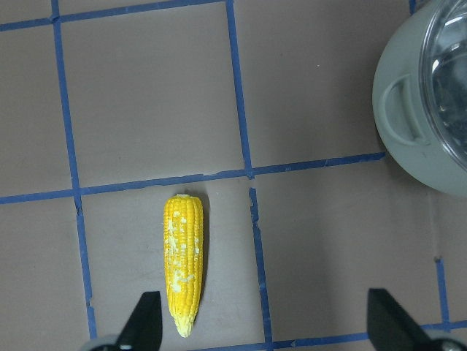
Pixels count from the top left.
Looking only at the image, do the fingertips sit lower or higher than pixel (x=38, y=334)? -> higher
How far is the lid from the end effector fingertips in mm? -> 395 millimeters
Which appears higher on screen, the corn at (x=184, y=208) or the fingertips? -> the corn at (x=184, y=208)
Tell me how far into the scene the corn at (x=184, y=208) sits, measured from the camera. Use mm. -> 416 millimeters
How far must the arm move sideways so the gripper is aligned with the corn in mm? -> 76 millimeters to the left
